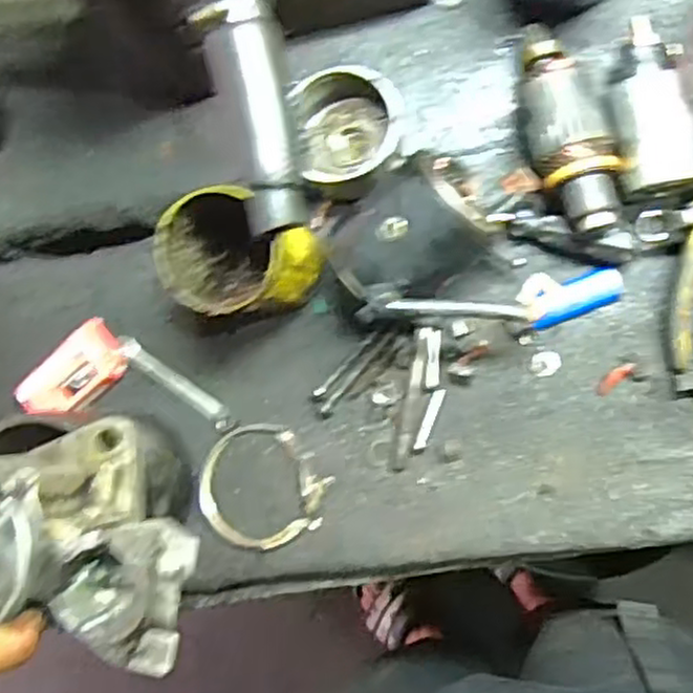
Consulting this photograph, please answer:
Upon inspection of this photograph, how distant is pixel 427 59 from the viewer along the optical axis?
20.87 inches

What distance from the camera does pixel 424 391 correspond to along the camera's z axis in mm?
527

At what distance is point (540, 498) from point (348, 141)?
0.285 m

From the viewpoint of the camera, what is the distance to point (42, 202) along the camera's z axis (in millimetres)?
608

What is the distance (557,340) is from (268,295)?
7.96 inches

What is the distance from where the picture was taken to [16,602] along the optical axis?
379 millimetres

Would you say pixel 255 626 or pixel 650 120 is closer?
pixel 650 120

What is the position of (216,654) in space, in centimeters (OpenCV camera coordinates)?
(-20.8, 50.2, 125.9)

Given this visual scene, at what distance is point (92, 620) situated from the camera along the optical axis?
39.1cm

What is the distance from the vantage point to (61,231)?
24.32 inches

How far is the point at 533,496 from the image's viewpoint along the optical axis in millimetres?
512

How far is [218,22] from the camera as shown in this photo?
315mm

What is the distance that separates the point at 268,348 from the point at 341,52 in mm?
217

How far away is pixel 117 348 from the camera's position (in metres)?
0.562

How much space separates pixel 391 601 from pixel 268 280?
2.854 feet

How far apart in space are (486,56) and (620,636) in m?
0.442

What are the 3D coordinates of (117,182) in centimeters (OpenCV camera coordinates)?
(-17.5, -12.7, 59.6)

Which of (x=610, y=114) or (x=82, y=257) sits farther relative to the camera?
(x=82, y=257)

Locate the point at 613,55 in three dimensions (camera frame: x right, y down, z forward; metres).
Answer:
(0.186, -0.202, 0.507)

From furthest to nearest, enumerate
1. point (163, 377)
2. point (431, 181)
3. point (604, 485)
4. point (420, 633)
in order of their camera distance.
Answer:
point (420, 633), point (163, 377), point (604, 485), point (431, 181)

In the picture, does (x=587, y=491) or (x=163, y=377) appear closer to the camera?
(x=587, y=491)

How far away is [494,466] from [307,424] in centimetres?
13.5

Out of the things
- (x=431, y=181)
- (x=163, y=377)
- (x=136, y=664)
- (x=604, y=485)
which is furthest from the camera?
(x=163, y=377)
